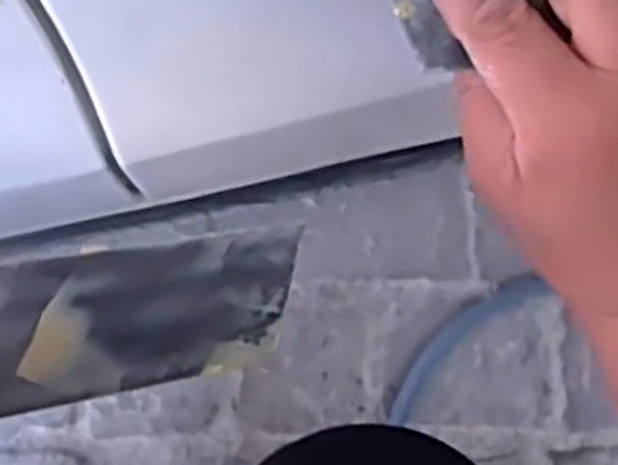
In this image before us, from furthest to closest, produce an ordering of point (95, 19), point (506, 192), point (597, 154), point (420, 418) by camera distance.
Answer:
point (420, 418), point (95, 19), point (506, 192), point (597, 154)

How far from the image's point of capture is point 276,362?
35.09 inches

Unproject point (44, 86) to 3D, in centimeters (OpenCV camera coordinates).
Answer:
(-11.7, -6.5, 42.3)

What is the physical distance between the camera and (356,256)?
0.906 meters

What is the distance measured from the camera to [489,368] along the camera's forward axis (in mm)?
875

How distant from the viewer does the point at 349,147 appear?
57.3cm

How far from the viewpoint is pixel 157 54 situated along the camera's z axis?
1.348 ft

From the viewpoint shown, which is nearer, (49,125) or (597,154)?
(597,154)

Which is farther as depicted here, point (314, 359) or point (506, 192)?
point (314, 359)

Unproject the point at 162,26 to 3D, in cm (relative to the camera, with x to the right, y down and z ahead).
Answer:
(-6.1, -8.6, 39.6)

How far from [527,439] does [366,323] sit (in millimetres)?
182

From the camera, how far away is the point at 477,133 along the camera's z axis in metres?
0.335

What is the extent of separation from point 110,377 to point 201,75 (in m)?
0.149

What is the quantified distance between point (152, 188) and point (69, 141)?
10.2cm

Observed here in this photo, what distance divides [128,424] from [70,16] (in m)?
0.566

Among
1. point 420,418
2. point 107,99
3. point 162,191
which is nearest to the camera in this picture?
point 107,99

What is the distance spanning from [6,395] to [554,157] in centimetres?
20.5

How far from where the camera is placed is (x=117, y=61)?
41.4cm

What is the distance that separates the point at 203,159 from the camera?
0.555 m

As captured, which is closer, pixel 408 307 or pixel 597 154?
pixel 597 154

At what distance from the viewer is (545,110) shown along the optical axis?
297mm

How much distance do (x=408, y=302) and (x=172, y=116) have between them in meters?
0.488

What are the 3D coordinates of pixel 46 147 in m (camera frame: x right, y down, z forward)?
(-0.127, -0.041, 0.462)
